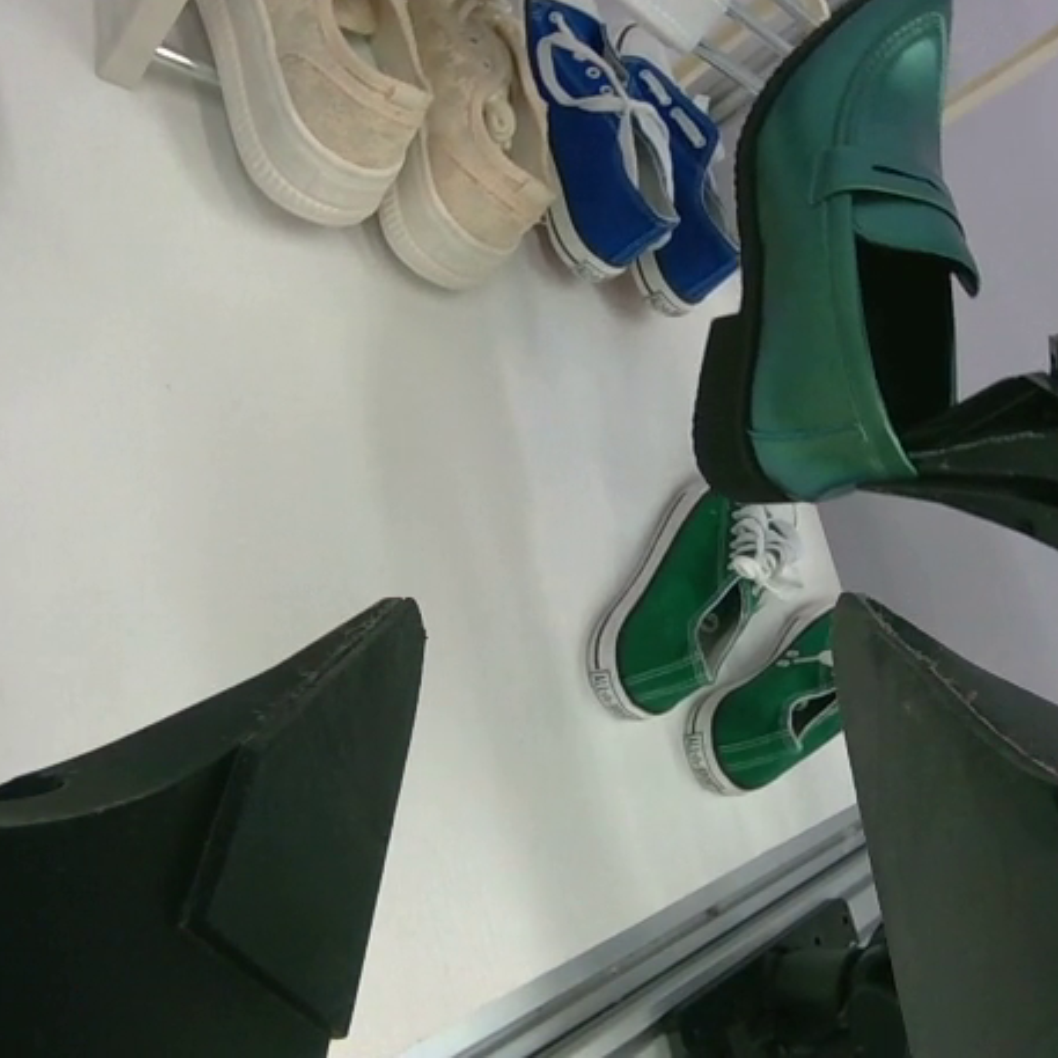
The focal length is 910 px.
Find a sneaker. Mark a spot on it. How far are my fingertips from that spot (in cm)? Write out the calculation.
Where the fingertips would meet: pixel (623, 620), depth ≈ 14.9 cm
Sneaker: pixel (325, 96), depth ≈ 42.5 cm
Ahead = object depth − fingertip depth = 42.5 − 14.9 = 27.6 cm
Right of the fingertips ≈ -14.0 cm
Down from the fingertips ≈ -21.2 cm
Total distance = √(ahead² + right² + down²) = √(27.6² + (-14.0)² + (-21.2)²) = 37.5 cm
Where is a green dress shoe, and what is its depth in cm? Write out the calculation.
Pixel: (834, 353)
Edges: (740, 220), (973, 259)
Span in the image = √((973 − 740)² + (259 − 220)²) = 236 px
Actual span ≈ 11.2 cm
Depth = focal length × actual span / span in the image = 910 × 11.2 / 236 = 43.2 cm
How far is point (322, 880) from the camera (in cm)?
10.3
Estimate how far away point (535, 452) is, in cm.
57.8
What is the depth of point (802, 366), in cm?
40.6
